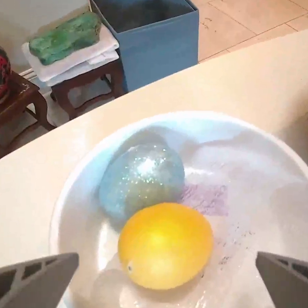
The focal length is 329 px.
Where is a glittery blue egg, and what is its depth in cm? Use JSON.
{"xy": [141, 177], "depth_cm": 18.0}
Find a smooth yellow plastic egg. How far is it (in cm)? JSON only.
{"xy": [164, 245], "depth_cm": 15.3}
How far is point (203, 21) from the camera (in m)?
1.717
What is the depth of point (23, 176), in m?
0.244
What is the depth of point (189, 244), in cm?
15.4
